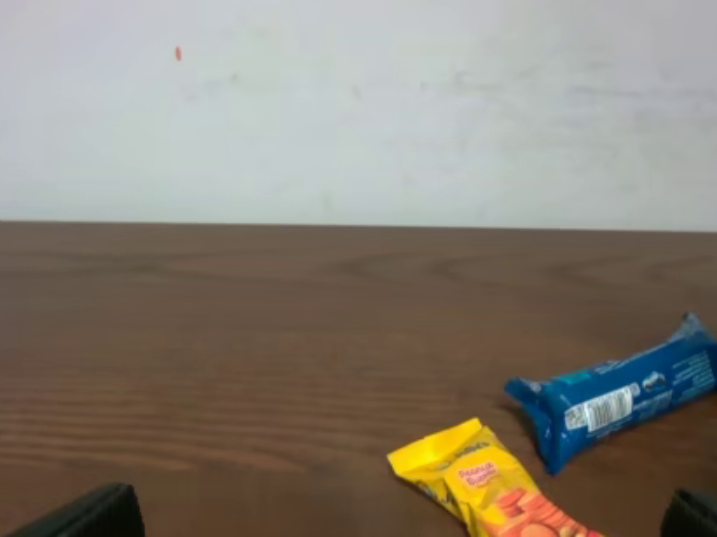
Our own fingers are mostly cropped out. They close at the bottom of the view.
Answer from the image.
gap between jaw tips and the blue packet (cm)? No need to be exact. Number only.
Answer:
24
